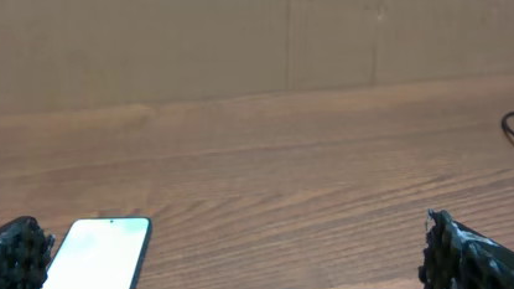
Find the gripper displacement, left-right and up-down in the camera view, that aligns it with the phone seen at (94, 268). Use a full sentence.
To point right at the phone seen at (94, 268), I need to shift 11.8 cm left and 19.9 cm down.
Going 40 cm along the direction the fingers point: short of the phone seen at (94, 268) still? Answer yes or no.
no
